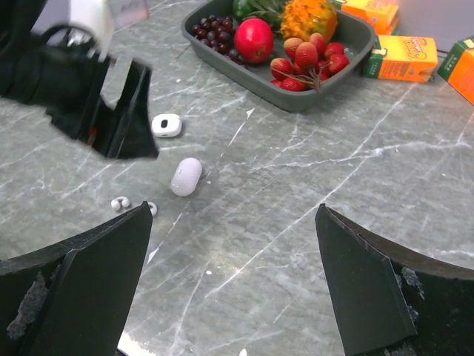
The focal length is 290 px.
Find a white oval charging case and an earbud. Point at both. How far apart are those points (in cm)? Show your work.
White oval charging case: at (185, 179), depth ≈ 45.8 cm
Earbud: at (121, 202), depth ≈ 46.1 cm
Gap across the image ≈ 10.9 cm
Depth gap = 46.1 − 45.8 = 0.3 cm
Total distance = √(gap across the image² + depth gap²) = √(10.9² + 0.3²) = 10.9 cm
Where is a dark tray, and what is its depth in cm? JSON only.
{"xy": [354, 33], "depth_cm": 57.3}
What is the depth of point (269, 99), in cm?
53.5
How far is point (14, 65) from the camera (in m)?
0.223
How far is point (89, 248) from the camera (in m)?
0.091
